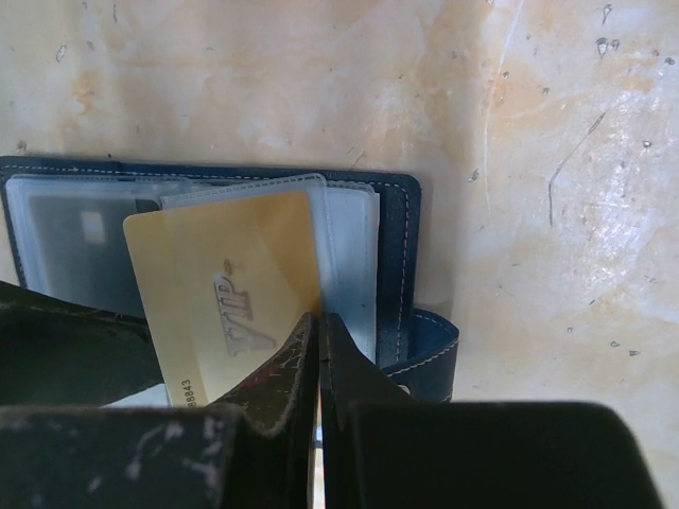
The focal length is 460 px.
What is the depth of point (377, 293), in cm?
14.3
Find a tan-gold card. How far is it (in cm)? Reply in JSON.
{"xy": [223, 255], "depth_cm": 14.1}
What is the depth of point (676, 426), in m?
0.134
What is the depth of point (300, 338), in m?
0.116
